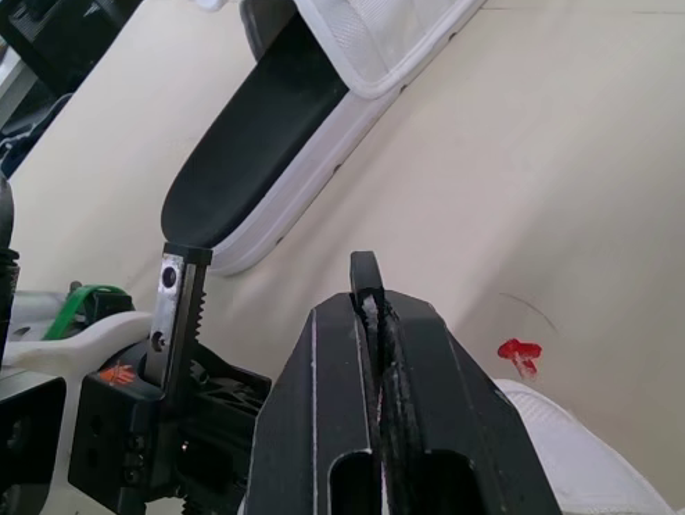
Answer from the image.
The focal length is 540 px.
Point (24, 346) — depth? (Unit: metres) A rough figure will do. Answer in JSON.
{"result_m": 0.15}
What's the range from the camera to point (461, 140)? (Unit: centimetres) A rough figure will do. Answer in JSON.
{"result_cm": 22}
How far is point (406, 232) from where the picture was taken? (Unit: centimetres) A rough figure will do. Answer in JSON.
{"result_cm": 22}
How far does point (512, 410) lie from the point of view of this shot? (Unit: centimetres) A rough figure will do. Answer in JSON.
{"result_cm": 7}
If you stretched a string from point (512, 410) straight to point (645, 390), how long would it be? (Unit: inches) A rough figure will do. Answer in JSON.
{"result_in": 4}
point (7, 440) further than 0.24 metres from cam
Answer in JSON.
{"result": false}
